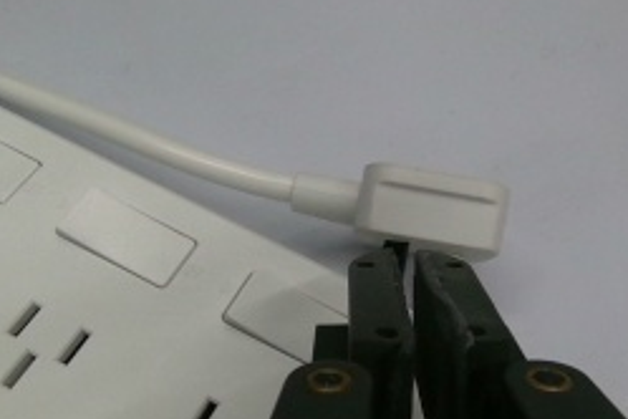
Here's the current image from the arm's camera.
Estimate the camera's range to the white power strip @ 71,324. Roughly is fine. Reply in plain English. Answer: The depth at the white power strip @ 71,324 is 0.12 meters.
